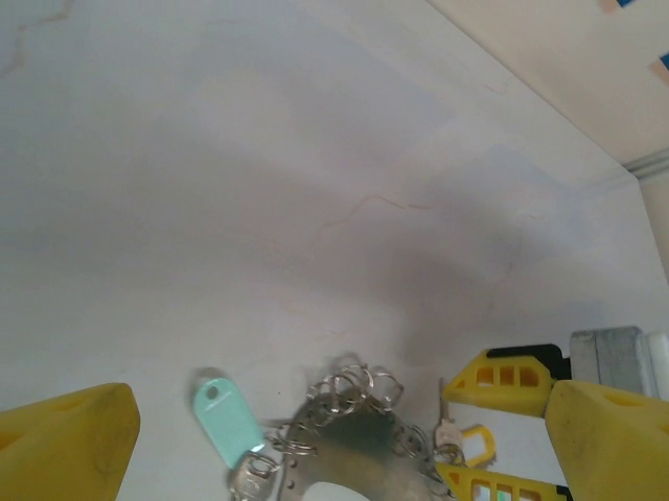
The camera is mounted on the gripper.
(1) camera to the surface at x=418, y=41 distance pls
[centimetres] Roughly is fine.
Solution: About 43cm.
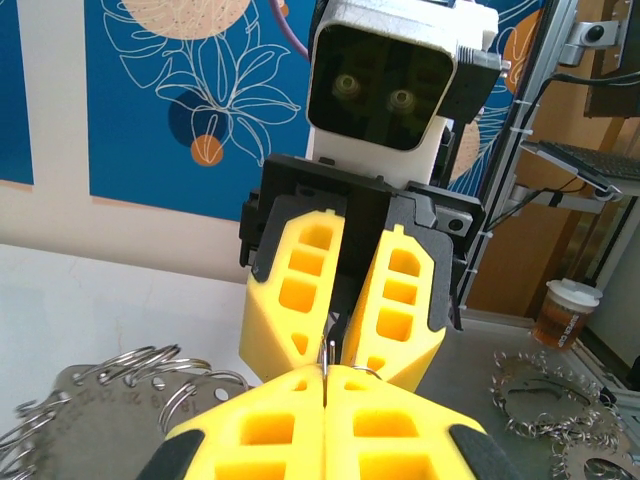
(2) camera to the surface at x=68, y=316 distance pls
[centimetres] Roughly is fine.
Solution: About 63cm.
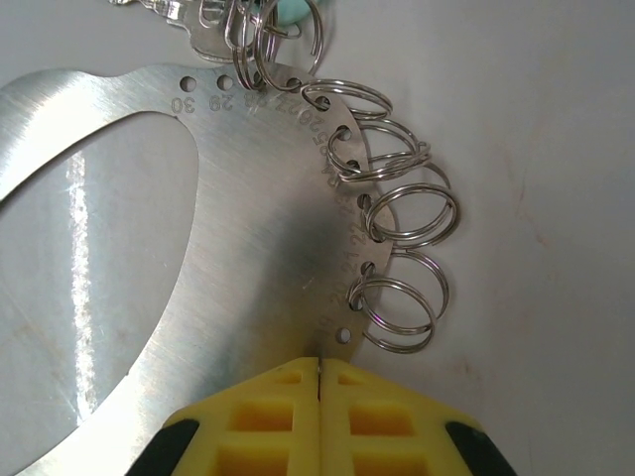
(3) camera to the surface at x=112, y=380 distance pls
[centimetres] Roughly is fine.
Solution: About 10cm.
